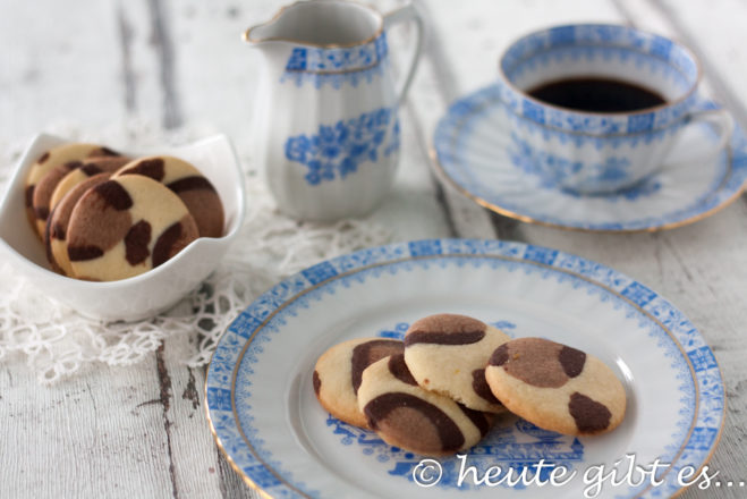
Q1. What depth would a depth sensor at the camera report for the teacup at 592,130?
A1. The teacup at 592,130 has a depth from the camera of 51.1 centimetres.

Q2. What depth would a depth sensor at the camera report for the surface at 648,428?
A2. The surface at 648,428 has a depth from the camera of 40.8 centimetres.

Q3. What depth would a depth sensor at the camera report for the black coffee in cup at 596,94?
A3. The black coffee in cup at 596,94 has a depth from the camera of 55.6 centimetres.

Q4. What depth would a depth sensor at the camera report for the stack of cookies at 463,385?
A4. The stack of cookies at 463,385 has a depth from the camera of 40.6 centimetres.

